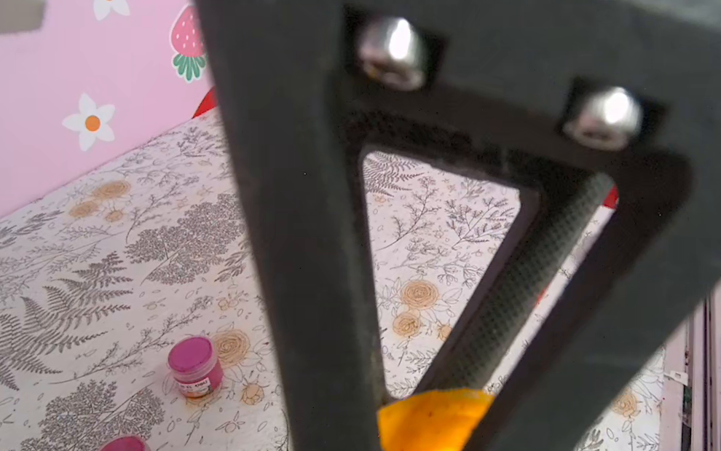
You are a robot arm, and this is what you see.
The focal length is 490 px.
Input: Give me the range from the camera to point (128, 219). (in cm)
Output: 61.2 cm.
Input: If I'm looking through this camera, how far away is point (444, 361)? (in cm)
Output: 9.0 cm.
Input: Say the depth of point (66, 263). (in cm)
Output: 56.4 cm.
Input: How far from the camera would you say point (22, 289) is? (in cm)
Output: 54.0 cm.
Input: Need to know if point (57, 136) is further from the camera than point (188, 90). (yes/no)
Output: No.
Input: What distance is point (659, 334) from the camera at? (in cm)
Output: 4.6 cm.
